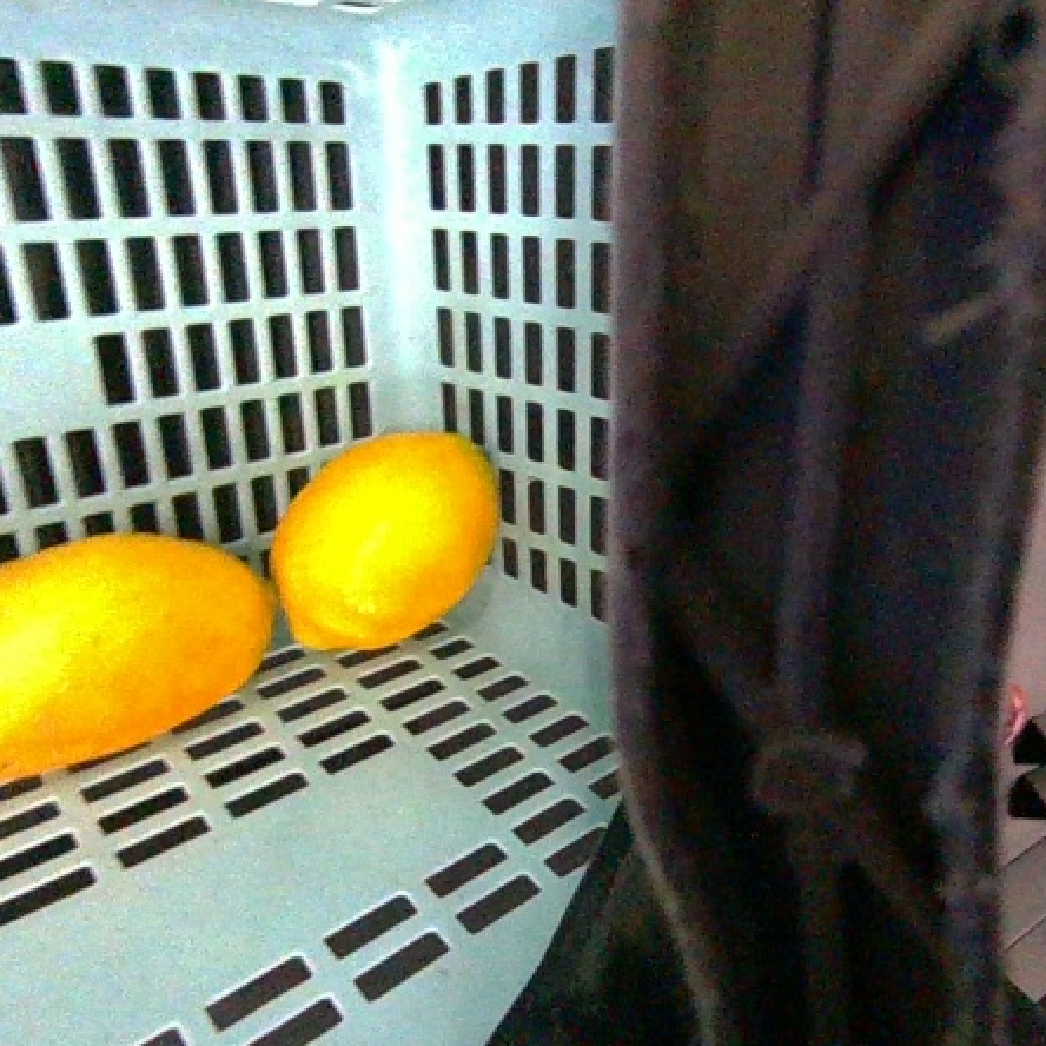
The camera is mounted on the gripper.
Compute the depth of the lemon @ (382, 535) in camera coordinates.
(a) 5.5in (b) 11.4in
b
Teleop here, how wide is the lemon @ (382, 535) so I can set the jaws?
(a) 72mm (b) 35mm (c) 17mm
a
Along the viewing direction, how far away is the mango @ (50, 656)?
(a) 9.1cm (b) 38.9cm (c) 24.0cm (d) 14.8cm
c
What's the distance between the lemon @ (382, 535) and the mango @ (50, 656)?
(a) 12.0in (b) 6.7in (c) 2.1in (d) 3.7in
d
